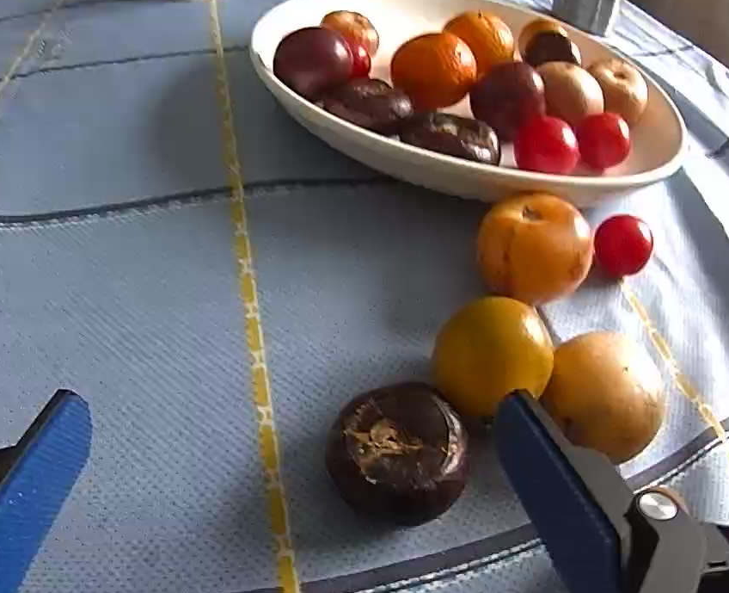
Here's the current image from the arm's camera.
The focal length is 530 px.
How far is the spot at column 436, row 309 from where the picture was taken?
193 millimeters
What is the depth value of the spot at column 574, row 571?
76 millimeters
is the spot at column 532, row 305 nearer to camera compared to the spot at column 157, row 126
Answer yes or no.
yes
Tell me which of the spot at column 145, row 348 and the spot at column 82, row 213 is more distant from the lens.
the spot at column 82, row 213
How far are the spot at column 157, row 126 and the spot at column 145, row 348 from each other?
143 millimeters
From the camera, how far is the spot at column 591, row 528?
75 millimeters
